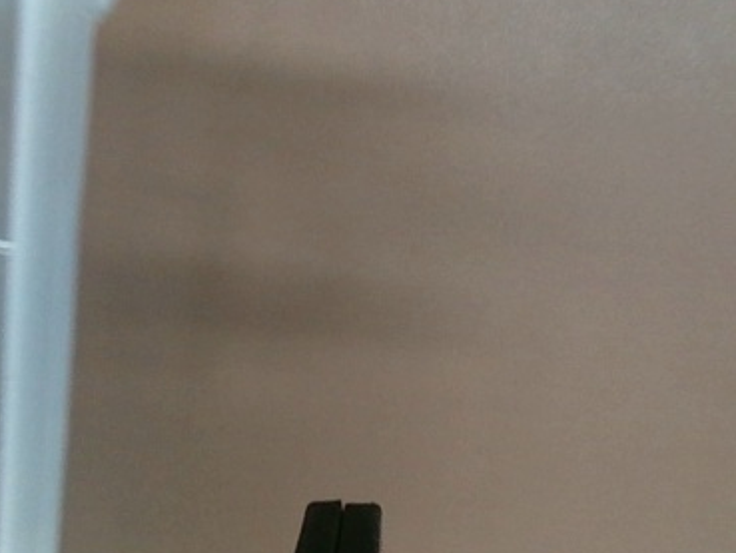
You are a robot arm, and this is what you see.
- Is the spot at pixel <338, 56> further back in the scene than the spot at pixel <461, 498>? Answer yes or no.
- No
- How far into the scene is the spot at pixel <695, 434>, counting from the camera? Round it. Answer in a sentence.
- That's 35cm.
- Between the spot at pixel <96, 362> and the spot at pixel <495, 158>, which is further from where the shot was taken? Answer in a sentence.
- I think the spot at pixel <96, 362>.
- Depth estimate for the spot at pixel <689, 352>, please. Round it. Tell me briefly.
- Close to 34cm.
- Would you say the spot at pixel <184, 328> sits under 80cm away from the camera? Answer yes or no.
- Yes
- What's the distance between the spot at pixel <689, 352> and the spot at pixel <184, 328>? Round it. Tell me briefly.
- Close to 23cm.
